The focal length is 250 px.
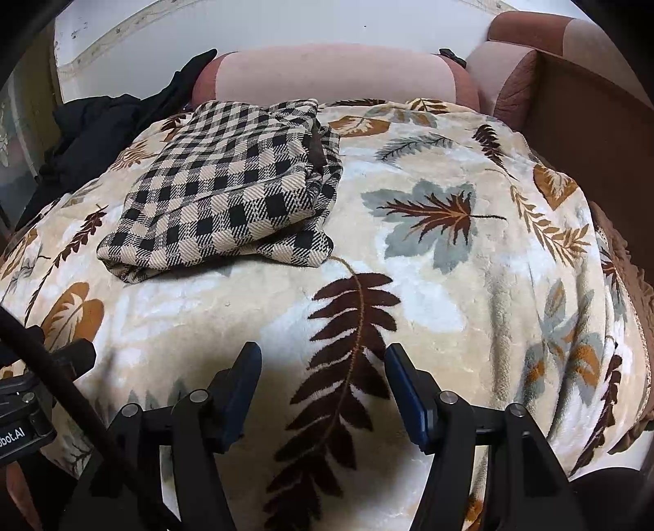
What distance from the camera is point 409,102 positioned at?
47.1 cm

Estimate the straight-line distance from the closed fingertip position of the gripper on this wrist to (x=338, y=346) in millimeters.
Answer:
13

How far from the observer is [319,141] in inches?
8.67

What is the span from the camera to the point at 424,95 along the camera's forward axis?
0.471 m

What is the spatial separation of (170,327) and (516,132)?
70.2 centimetres

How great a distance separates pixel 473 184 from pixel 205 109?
0.381 meters

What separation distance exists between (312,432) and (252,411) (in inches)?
1.29

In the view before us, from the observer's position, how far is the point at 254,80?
0.468 metres

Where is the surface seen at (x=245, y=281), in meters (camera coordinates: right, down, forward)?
(-0.056, 0.000, 0.175)

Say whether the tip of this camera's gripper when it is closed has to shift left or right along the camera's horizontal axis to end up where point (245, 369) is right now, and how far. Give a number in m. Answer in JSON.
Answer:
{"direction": "left", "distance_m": 0.031}

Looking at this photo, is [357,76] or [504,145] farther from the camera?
[357,76]

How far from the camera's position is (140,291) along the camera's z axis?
169mm

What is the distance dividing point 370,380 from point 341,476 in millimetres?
55

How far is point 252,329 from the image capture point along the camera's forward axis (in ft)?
0.487

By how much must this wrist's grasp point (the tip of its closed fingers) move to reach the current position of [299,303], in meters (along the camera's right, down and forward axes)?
(-0.016, -0.022, 0.032)

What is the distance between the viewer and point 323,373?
13.0cm

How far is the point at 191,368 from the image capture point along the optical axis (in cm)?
13.0

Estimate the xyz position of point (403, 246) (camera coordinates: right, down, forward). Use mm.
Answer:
(65, -28, 197)

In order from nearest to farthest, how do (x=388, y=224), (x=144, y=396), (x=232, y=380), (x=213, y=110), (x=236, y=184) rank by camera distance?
(x=232, y=380) → (x=144, y=396) → (x=236, y=184) → (x=388, y=224) → (x=213, y=110)

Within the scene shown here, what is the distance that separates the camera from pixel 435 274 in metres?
0.176

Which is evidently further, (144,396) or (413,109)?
(413,109)

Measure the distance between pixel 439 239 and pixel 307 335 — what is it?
0.143m

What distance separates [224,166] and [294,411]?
0.629 feet

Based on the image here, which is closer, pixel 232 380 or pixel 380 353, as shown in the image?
pixel 232 380

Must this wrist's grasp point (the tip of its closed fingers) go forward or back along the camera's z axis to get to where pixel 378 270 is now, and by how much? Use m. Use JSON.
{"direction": "forward", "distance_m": 0.051}

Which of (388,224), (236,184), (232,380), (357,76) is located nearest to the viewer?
(232,380)

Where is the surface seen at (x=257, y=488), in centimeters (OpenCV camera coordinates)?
(-3.3, 10.3, 9.0)
